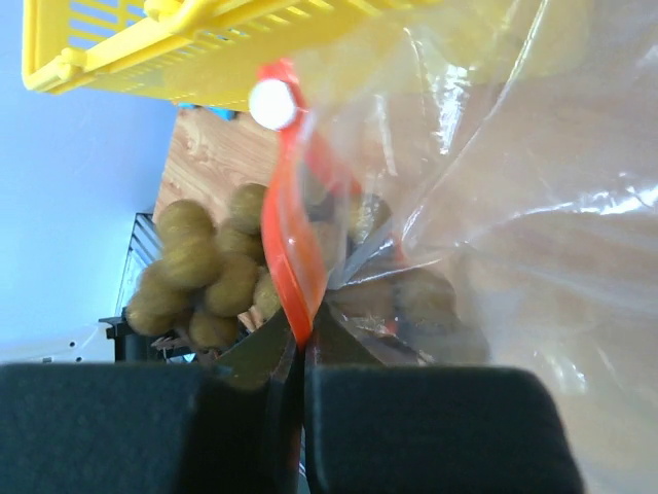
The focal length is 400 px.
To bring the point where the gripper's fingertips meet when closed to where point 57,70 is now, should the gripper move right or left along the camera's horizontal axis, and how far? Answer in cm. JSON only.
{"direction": "left", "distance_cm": 18.5}

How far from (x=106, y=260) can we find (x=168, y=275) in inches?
28.77

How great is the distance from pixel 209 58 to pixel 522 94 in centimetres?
21.8

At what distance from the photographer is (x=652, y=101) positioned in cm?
23.8

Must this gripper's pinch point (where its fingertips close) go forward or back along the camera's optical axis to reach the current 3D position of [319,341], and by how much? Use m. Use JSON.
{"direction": "back", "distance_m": 0.056}

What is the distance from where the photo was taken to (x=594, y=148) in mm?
253

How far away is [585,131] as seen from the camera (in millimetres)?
256

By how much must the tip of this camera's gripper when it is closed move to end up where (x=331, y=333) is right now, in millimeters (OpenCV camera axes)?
(8, 2, -51)

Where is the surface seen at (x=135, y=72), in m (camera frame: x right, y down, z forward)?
(-0.149, -0.134, 0.309)

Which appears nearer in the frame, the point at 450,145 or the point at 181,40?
the point at 181,40

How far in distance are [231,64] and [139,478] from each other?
11.67 inches

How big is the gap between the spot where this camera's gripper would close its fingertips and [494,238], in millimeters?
188

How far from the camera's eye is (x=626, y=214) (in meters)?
0.245

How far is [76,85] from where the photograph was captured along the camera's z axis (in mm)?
329

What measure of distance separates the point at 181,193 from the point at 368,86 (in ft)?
1.445

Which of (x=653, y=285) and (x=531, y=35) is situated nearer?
(x=653, y=285)

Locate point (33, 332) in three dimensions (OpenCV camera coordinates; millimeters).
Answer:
(-539, 163, 729)

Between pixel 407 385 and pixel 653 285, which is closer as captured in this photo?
pixel 407 385

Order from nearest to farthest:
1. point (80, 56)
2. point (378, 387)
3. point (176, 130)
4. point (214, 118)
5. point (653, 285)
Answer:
point (378, 387), point (653, 285), point (80, 56), point (214, 118), point (176, 130)

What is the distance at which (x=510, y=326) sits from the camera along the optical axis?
0.285m

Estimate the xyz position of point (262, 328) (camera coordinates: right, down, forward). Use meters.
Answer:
(-0.016, 0.021, 0.101)

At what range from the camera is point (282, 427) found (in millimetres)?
63

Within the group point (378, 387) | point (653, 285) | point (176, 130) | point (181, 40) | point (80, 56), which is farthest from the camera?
point (176, 130)

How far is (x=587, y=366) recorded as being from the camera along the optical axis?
26.3cm

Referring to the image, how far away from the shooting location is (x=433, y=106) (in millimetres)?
306

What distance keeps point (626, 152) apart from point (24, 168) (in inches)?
28.98
